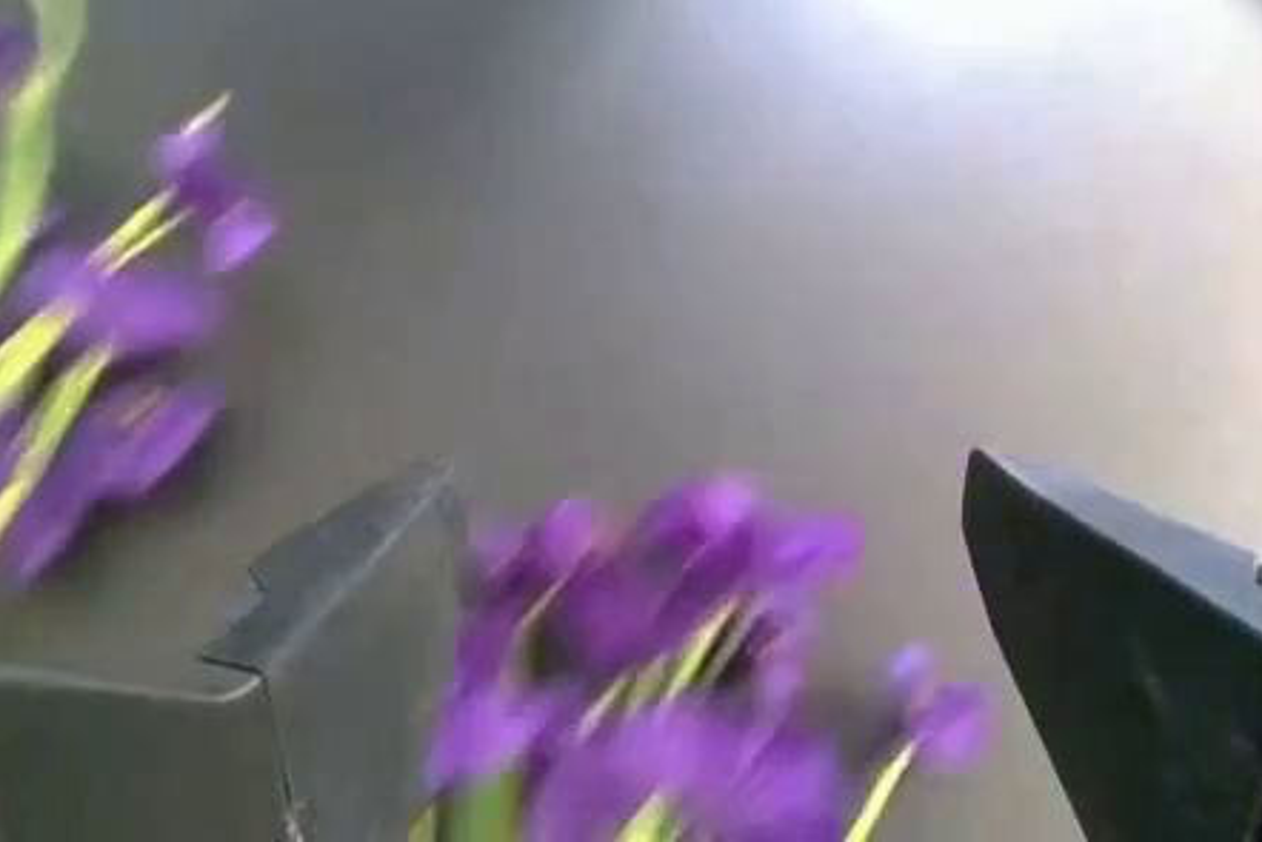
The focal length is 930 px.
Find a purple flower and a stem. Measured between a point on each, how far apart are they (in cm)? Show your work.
Purple flower: pixel (152, 312), depth: about 18.8 cm
Stem: pixel (906, 754), depth: about 20.4 cm
Offset in the image plane: about 18.5 cm
Depth offset = 20.4 - 18.8 = 1.6 cm
Total distance = sqrt(offset in the image plane^2 + depth offset^2) = sqrt(18.5^2 + 1.6^2) = 18.6 cm
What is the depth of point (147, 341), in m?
0.19
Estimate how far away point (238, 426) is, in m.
0.22
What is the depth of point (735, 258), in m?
0.27
